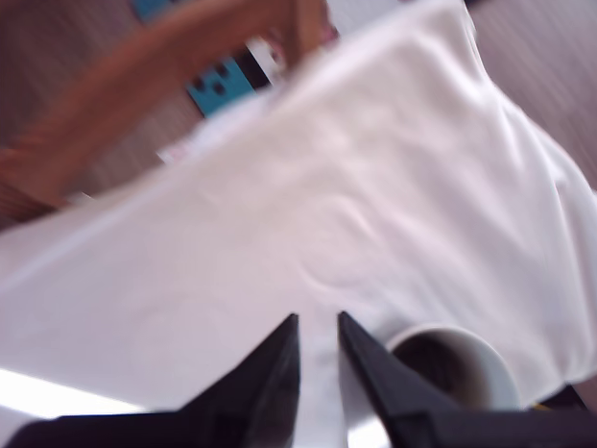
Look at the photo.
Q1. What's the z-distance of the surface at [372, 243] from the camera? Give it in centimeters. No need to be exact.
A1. 30 centimeters

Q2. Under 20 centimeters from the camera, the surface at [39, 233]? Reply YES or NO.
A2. NO

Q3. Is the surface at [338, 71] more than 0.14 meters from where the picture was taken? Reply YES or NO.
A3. YES

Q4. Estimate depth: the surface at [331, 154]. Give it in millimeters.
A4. 306 millimeters

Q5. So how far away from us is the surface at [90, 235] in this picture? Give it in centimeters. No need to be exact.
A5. 29 centimeters

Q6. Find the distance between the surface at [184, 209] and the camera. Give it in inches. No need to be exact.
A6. 12 inches

